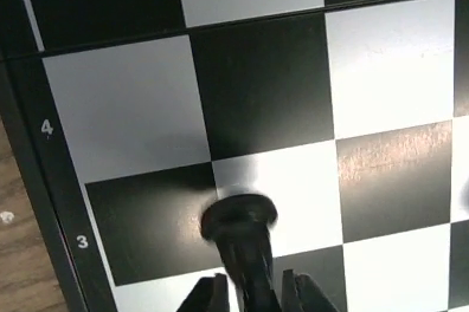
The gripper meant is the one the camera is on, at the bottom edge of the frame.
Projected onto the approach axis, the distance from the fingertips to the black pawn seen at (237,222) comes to 0.020 m.
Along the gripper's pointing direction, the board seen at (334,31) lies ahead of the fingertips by 0.037 m.
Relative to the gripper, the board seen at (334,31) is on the right.
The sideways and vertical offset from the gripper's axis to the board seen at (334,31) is 0.018 m to the right and 0.047 m up.
